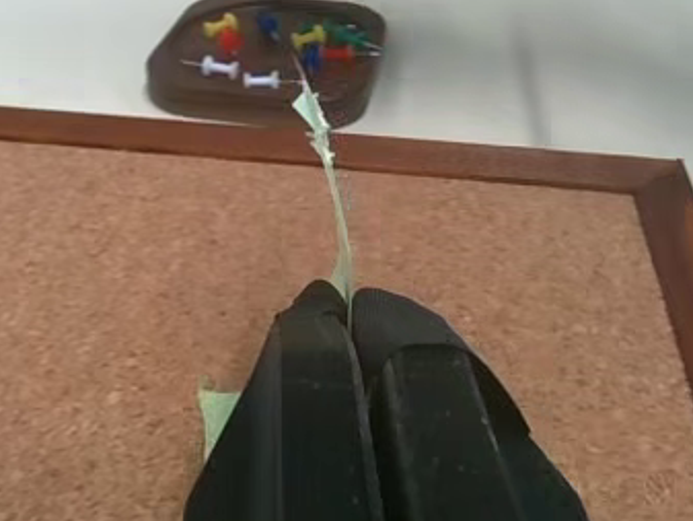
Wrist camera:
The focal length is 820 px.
closer to camera: the surface at column 155, row 293 or the surface at column 601, row 509? surface at column 601, row 509
closer to camera: the surface at column 593, row 56 or the surface at column 408, row 262? surface at column 408, row 262
closer to camera: the surface at column 426, row 134 or the surface at column 689, row 441? surface at column 689, row 441
Let me know the depth of the surface at column 85, row 336. Measure in cm. 19.6
How far apart are the surface at column 593, row 56 and the surface at column 155, row 293 in real space, point to point (cm)? 22.7
